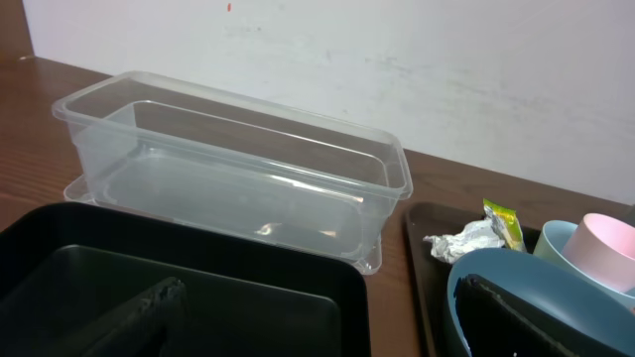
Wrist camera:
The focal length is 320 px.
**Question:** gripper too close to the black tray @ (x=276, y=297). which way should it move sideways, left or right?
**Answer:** right

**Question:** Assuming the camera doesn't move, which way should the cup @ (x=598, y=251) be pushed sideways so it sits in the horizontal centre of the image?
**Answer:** left

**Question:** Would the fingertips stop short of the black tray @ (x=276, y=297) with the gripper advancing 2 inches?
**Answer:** yes

